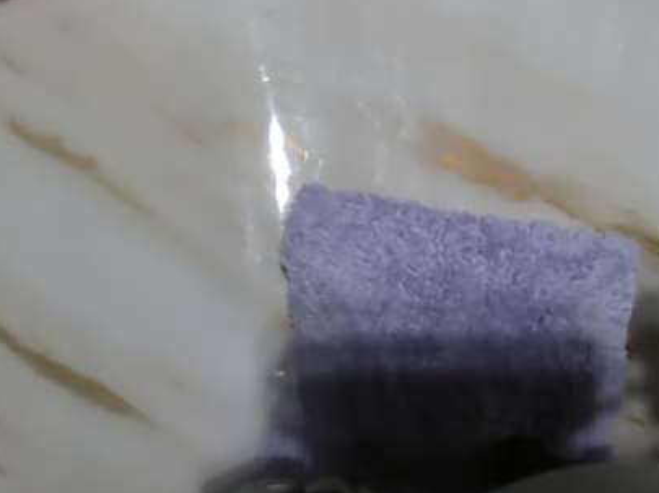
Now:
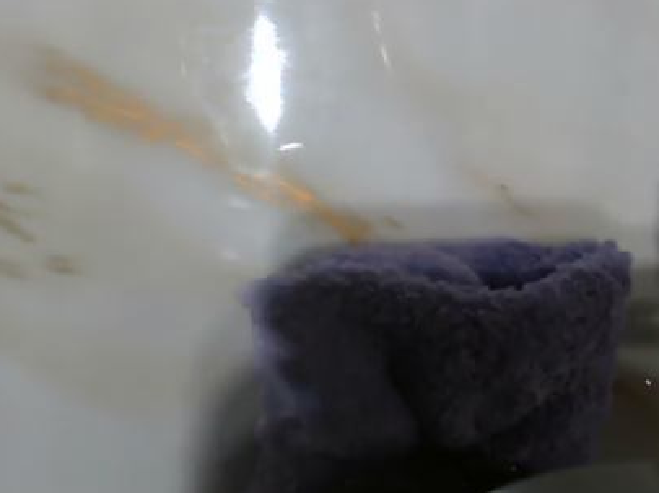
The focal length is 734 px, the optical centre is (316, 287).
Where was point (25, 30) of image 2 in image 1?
[420, 112]
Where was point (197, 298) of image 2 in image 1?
hidden
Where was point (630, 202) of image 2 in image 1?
out of view
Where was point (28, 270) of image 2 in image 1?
hidden
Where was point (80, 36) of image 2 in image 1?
[467, 116]
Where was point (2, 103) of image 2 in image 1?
[399, 173]
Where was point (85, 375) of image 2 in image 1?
hidden
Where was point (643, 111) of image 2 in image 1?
out of view
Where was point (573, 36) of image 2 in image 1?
out of view
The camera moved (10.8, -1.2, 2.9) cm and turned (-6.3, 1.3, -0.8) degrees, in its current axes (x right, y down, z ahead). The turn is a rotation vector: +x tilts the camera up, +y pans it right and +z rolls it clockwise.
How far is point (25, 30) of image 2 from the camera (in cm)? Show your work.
Match in image 1: (420, 112)
Lens distortion: small
Corrected for the turn = (420, 112) rotated by (6.3, -1.3, 0.8) degrees = (409, 26)
Parallax in x = 409 - 25 = 384 px
Pixels from centre = 409 - 316 = 93 px
Depth = (focal length · move right - pixels from centre · move ahead) / parallax = (734 · 10.8 - 93 · 2.9) / 384 = (7927.2 - 269.7) / 384 = 7657.5 / 384 = 19.9 cm
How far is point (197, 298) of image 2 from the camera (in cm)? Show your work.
Match in image 1: hidden, so can't triangulate
Depth by eye ≈ 21.2 cm
